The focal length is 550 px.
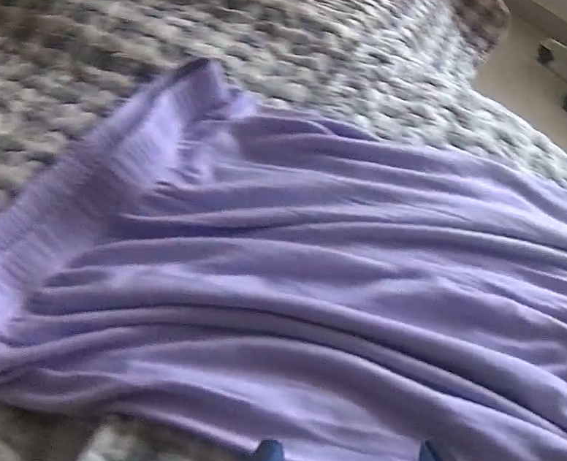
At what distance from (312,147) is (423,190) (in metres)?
0.062

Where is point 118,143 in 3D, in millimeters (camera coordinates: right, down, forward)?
(-74, -40, 237)

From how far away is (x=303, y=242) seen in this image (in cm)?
23.9

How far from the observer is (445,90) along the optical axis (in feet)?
1.243

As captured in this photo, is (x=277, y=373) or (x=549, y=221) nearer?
(x=277, y=373)

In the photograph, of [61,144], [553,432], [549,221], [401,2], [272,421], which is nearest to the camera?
[272,421]

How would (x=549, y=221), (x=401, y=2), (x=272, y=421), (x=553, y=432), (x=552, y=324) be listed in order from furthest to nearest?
1. (x=401, y=2)
2. (x=549, y=221)
3. (x=552, y=324)
4. (x=553, y=432)
5. (x=272, y=421)

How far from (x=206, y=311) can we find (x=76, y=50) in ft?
0.724

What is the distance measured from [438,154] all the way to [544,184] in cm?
8.7

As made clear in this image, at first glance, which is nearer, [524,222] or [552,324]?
[552,324]

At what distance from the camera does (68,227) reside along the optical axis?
0.220 meters

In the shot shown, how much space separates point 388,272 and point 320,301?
0.149 feet

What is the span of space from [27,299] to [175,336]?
6.4 centimetres

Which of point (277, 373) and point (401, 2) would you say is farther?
point (401, 2)

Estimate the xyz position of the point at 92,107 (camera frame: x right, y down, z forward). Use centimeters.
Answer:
(-11.1, -7.4, 30.1)

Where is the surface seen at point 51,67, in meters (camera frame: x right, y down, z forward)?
(-0.147, -0.107, 0.316)

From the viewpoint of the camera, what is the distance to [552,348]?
236 millimetres

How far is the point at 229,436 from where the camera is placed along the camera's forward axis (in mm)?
172

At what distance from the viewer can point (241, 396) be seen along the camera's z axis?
0.587ft

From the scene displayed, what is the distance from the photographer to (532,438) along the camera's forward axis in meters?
0.192

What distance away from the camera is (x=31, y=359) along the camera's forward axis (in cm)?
17.5

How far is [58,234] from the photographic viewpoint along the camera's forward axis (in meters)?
0.217

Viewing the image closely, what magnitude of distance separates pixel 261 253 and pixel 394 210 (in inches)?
2.92
